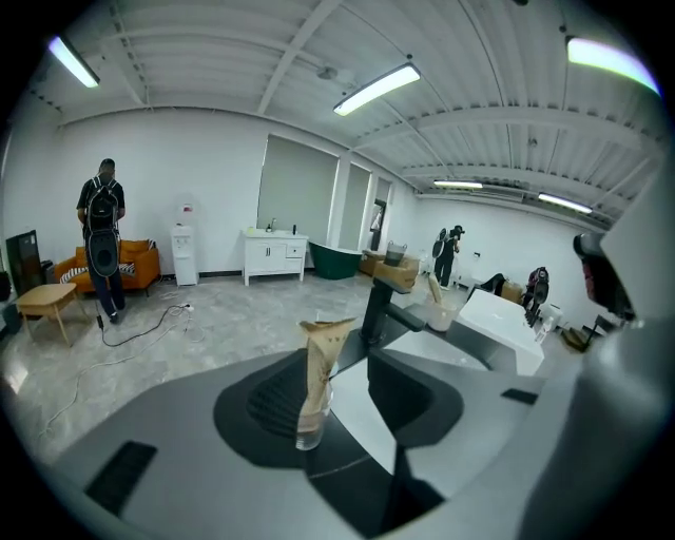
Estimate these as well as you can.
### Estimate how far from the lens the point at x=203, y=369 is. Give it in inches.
32.8 inches

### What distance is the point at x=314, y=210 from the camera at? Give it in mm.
3137 millimeters

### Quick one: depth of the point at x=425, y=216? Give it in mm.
4537 millimeters

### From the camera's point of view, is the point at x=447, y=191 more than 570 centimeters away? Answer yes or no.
no

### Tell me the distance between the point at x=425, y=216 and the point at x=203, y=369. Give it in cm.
582.1 centimeters

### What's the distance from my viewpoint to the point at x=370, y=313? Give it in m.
0.412 meters

